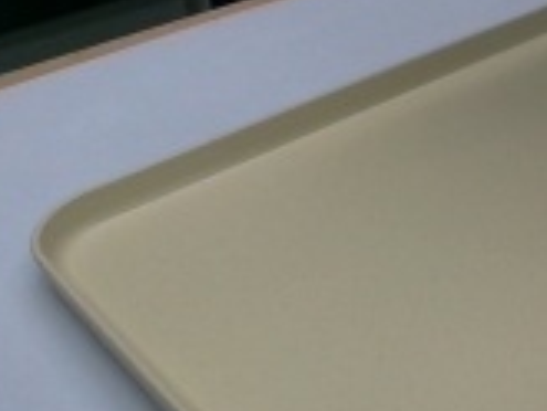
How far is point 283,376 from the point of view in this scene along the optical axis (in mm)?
190

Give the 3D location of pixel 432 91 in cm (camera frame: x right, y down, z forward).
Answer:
(7.4, -5.3, 34.4)

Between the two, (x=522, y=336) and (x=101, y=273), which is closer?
(x=522, y=336)

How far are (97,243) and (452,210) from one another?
4.95 inches

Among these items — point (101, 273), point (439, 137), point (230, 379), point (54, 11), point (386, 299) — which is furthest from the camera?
point (54, 11)

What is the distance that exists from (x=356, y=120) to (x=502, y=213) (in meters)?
0.094

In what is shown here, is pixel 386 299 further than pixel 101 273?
No

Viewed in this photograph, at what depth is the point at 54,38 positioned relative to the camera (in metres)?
1.722

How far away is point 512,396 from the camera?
0.582ft

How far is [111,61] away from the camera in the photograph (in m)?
0.457

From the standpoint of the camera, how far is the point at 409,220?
0.822 ft

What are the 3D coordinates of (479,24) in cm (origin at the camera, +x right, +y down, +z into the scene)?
(12.1, -10.7, 43.8)

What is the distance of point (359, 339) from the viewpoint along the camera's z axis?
0.201 metres

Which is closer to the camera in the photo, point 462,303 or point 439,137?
point 462,303

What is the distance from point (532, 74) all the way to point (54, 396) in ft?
0.872

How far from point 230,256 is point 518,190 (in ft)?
0.346

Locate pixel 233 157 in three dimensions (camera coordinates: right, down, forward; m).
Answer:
(-0.017, -0.020, 0.297)

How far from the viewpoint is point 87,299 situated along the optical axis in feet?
0.744

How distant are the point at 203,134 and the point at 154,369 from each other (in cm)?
16.5

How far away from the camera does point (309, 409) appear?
17.9 cm

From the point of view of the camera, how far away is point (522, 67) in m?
0.359

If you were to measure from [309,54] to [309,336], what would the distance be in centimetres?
25.5

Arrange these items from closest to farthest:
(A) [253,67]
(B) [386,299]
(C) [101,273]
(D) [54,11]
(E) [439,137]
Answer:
(B) [386,299] → (C) [101,273] → (E) [439,137] → (A) [253,67] → (D) [54,11]
